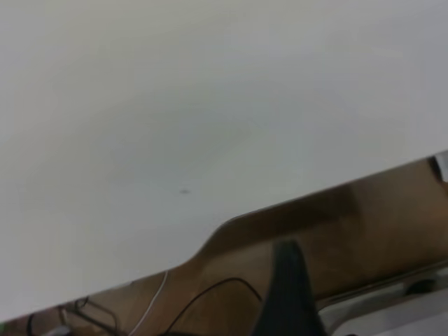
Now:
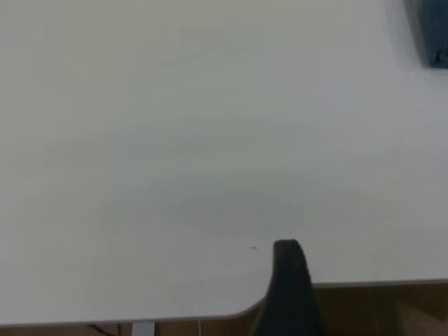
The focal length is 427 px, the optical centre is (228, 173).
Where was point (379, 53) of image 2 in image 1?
out of view
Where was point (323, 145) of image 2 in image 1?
[233, 51]
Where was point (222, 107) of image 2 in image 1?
[105, 24]
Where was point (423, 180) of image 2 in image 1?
[344, 70]
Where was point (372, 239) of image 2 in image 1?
[301, 148]
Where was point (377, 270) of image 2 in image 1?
[310, 181]
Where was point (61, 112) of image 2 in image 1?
out of view
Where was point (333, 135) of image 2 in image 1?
[241, 35]
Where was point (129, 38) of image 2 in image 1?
out of view
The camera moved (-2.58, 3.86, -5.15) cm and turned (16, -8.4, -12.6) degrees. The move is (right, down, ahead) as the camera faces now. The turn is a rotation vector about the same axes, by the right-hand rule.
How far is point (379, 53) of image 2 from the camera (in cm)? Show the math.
In image 1: out of view, so can't triangulate
Depth ~ 51.1 cm
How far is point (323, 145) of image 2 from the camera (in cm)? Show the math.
In image 1: (233, 51)
Lens distortion: small
Without the rotation = (233, 51) rotated by (-16, 8.4, 12.6) degrees = (308, 182)
Parallax in y = 182 - 145 = 37 px
Pixels from centre = 182 - 173 = 9 px
Depth = (focal length * move down - pixels from centre * move ahead) / parallax = (427 * 3.86 - 9 * (-5.15)) / 37 = (1648.22 - (-46.35)) / 37 = 1694.57 / 37 = 45.8 cm
